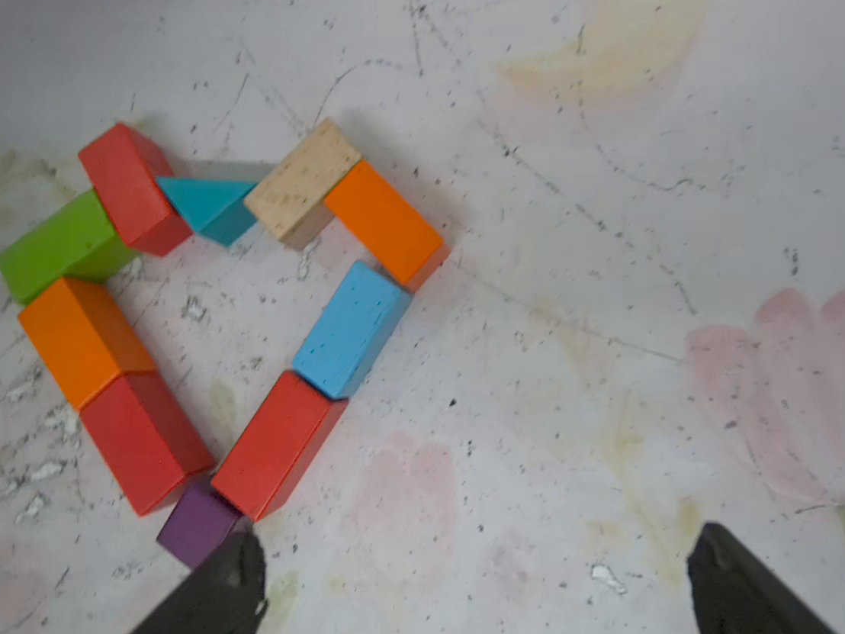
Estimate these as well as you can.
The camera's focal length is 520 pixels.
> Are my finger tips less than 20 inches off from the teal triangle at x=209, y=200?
Yes
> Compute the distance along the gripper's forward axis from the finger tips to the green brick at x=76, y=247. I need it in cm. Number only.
17.8
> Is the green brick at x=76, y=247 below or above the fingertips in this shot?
Above
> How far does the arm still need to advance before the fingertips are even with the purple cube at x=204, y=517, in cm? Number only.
10.2
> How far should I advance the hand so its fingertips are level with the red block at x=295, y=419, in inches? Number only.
4.9
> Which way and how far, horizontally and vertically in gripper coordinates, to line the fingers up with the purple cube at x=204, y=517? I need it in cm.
12.4 left, then 11.6 down
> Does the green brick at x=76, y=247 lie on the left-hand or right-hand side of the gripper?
left
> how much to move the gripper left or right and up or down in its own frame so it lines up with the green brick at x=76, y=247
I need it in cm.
20.5 left, then 2.3 down
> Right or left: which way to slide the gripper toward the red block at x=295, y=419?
left
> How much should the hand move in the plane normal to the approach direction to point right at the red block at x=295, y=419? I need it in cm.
8.4 left, then 8.1 down
